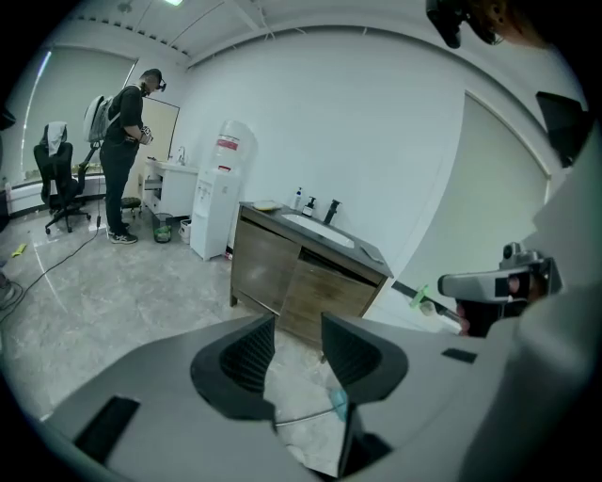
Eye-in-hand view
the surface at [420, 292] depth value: 948 mm
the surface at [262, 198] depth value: 1213 mm
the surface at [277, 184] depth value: 1130 mm
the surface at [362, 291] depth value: 577 mm
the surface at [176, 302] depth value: 774 mm
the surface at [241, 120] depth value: 1130 mm
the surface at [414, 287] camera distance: 1032 mm
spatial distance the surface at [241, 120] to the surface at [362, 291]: 1813 mm
